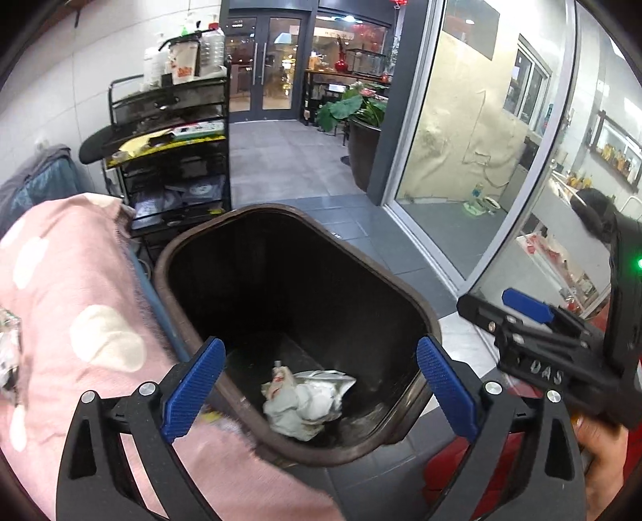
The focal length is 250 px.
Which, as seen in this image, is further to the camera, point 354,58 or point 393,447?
point 354,58

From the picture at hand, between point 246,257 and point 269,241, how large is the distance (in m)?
0.042

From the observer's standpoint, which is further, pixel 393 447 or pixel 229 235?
pixel 393 447

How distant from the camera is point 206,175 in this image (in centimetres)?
66.1

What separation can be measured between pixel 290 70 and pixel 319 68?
0.474 m

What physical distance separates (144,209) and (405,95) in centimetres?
135.9

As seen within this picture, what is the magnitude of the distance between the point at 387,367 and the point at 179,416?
30.6 centimetres

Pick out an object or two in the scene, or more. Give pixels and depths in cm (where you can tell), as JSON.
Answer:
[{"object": "potted plant", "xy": [357, 120], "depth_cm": 165.9}, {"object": "dark brown trash bin", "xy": [409, 297], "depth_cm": 25.8}, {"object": "black wire rack", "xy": [169, 152]}, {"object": "sliding glass panel", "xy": [462, 140]}]

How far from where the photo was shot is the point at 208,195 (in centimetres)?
65.4

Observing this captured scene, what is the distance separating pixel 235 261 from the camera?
0.347 metres

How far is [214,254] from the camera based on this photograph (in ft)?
1.017

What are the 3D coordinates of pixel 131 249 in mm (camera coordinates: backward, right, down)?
(-304, -304, -30)

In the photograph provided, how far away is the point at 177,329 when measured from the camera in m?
0.187

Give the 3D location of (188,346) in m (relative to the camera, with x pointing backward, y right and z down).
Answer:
(-0.178, -0.112, 0.065)

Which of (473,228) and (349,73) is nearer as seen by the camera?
(473,228)

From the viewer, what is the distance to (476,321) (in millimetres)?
141

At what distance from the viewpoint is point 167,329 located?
0.817 ft

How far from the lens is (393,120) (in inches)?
48.08
